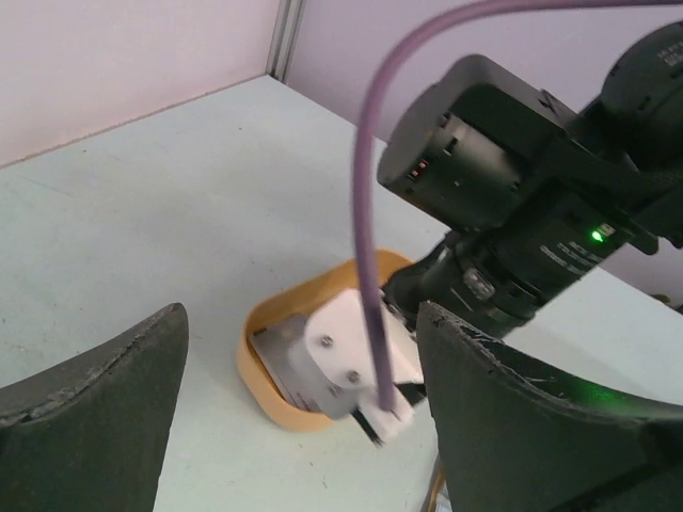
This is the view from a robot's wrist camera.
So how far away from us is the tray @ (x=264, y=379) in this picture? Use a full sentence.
The camera sees the tray @ (x=264, y=379) at a depth of 326 mm.

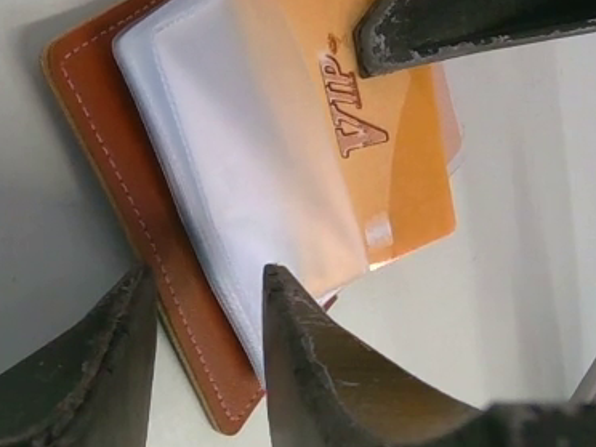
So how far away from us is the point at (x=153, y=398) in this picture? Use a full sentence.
The camera sees the point at (x=153, y=398) at a depth of 155 mm.

